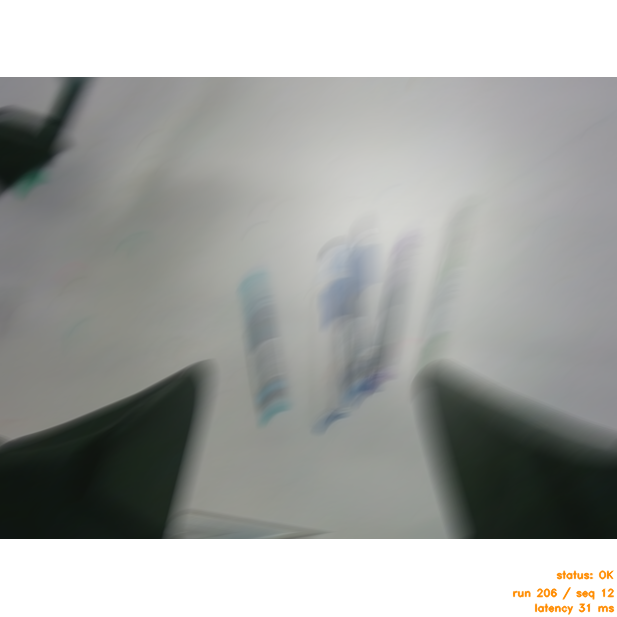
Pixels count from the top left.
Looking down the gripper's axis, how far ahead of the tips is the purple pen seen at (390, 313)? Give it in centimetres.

Approximately 9.9 cm.

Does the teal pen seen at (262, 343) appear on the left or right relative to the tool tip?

Left.

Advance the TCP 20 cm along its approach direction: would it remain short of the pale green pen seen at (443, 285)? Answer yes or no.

No.

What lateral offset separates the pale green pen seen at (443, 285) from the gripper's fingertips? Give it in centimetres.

Right 9.5 cm.

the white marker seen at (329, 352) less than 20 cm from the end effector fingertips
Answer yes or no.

Yes.

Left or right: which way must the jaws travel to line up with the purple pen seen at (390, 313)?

Right.

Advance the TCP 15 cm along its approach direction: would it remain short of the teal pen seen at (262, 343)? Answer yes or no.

No.

